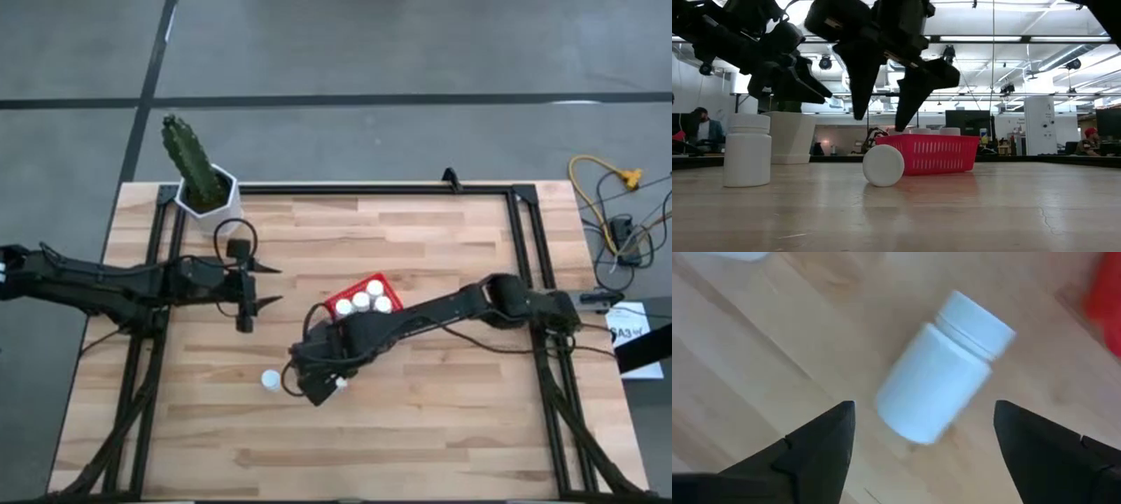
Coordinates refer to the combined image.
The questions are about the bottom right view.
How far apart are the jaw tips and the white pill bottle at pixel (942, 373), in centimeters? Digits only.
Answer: 2.6
